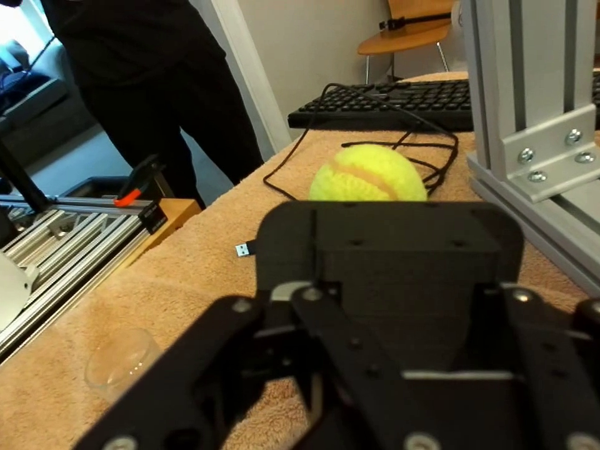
- How far away from the viewer does pixel (197, 41) sit, in mm?
- Depth: 1325 mm.
- How far away from the viewer does pixel (522, 184) sit, in mm?
- Depth: 357 mm.
- How far away from the viewer does pixel (475, 405) sit, in mm?
- Depth: 88 mm.
- How far away from the viewer does pixel (167, 22) sit, in mm?
- Depth: 1260 mm.
